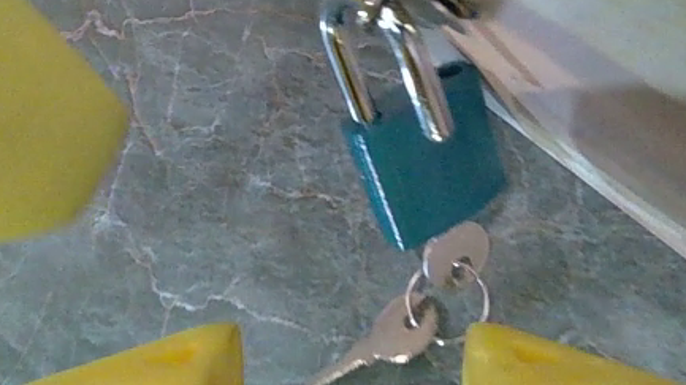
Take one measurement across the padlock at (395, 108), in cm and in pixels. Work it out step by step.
Physical span ≈ 2.4 cm
Endpoints: (344, 122), (480, 87)
Span in the image = √((480 − 344)² + (122 − 87)²) = 140 px
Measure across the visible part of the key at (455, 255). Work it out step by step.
Physical span ≈ 1.2 cm
Endpoints: (423, 255), (487, 255)
Span in the image = 487 − 423 = 64 px
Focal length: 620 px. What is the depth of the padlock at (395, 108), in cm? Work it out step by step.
Distance = focal length × physical span ÷ span in the image = 620 × 2.4 ÷ 140 = 10.6 cm
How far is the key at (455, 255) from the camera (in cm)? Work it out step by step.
Distance = focal length × physical span ÷ span in the image = 620 × 1.2 ÷ 64 = 11.6 cm
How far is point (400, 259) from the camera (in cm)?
12.4
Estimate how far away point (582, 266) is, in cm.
11.5
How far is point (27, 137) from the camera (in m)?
0.06
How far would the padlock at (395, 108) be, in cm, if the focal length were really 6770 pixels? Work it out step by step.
Distance = focal length × physical span ÷ span in the image = 6770 × 2.4 ÷ 140 = 116.1 cm
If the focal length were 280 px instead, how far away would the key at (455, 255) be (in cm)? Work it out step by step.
Distance = focal length × physical span ÷ span in the image = 280 × 1.2 ÷ 64 = 5.2 cm
